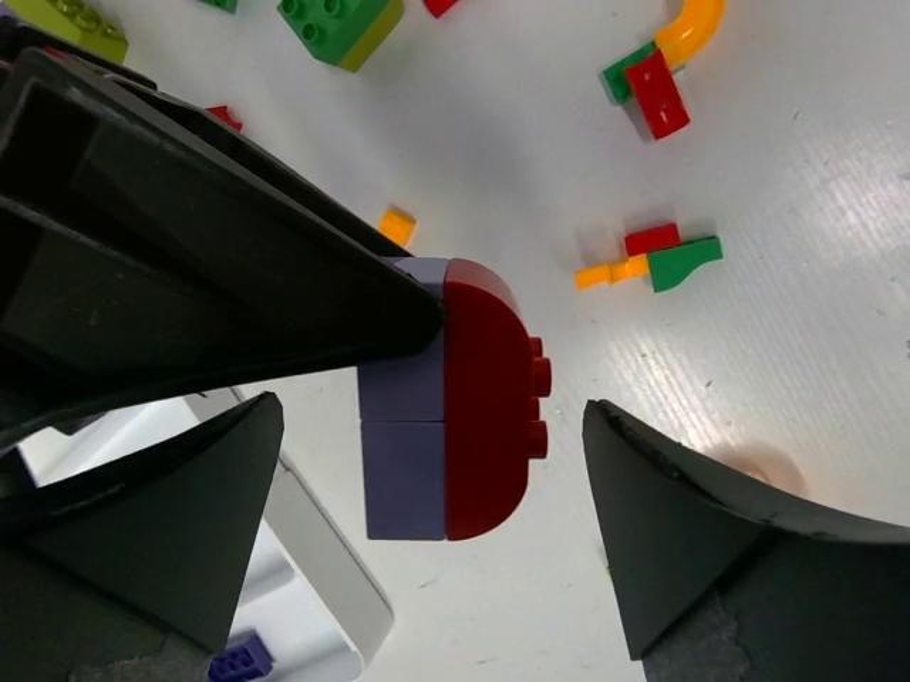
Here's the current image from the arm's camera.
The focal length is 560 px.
When painting this scene from back to front, would the red lego at (651, 81) be painted before the purple lego at (403, 453)?
=> yes
To stretch a string straight from the camera to one object, which needs the longer string, the purple lego at (403, 453) or the red lego at (651, 81)?
=> the red lego
Someone behind the camera is looking at the purple lego at (403, 453). Which way should they turn their head to see the red lego at (651, 81), right or left?
=> right
If a caption for this image read 'the red lego at (651, 81) is on the left, the purple brick at (400, 390) is on the right', would the caption contain an error?
=> yes
